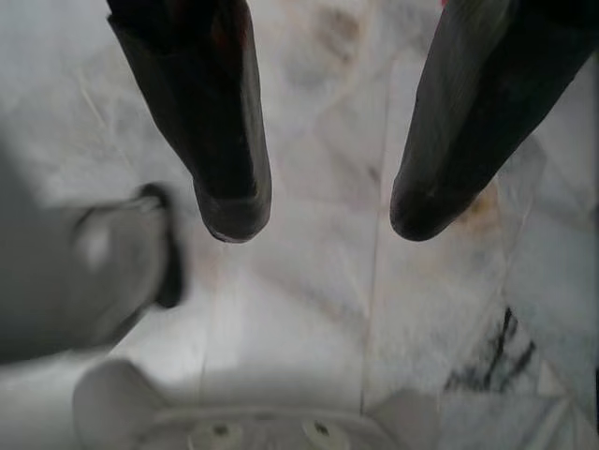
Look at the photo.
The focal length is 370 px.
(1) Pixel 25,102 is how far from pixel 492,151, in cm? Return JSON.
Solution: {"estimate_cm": 70.3}
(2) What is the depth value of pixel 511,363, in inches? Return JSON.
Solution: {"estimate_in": 27.4}
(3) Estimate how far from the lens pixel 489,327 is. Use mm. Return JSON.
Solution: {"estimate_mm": 693}
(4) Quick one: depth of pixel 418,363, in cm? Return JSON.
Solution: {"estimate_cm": 65.0}
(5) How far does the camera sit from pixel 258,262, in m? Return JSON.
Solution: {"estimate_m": 0.607}
